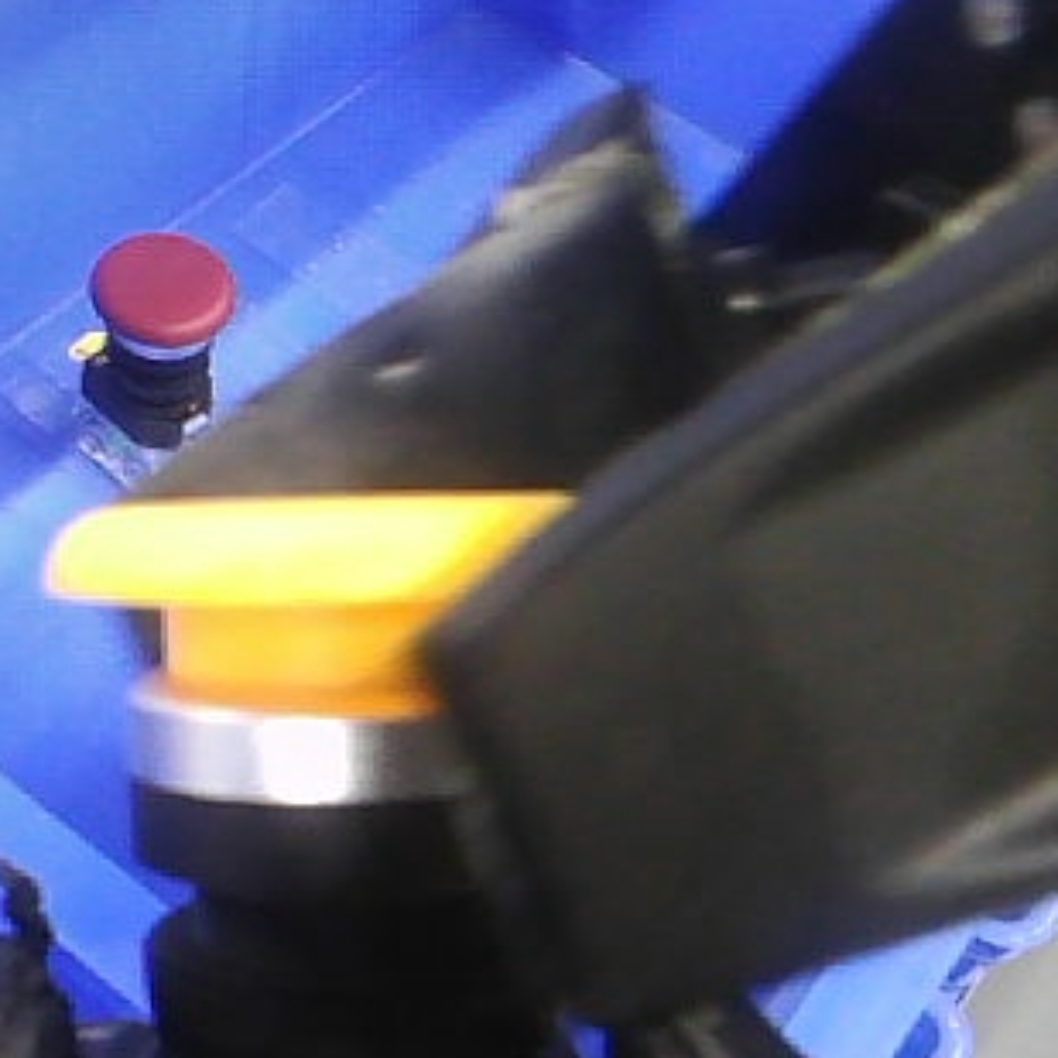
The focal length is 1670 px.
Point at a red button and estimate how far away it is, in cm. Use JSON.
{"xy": [162, 289], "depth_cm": 44.2}
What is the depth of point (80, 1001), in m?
0.25
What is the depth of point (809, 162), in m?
0.16
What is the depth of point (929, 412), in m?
0.07
